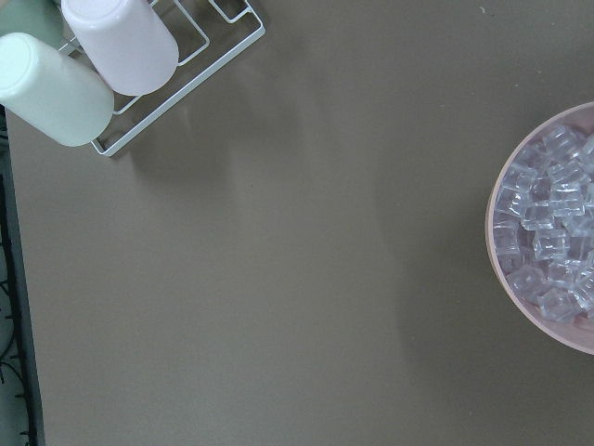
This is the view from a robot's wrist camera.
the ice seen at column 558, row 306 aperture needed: 3.0 centimetres
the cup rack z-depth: 47.5 centimetres
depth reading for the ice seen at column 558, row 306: 37.2 centimetres
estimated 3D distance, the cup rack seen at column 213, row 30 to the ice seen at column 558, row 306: 43.9 centimetres
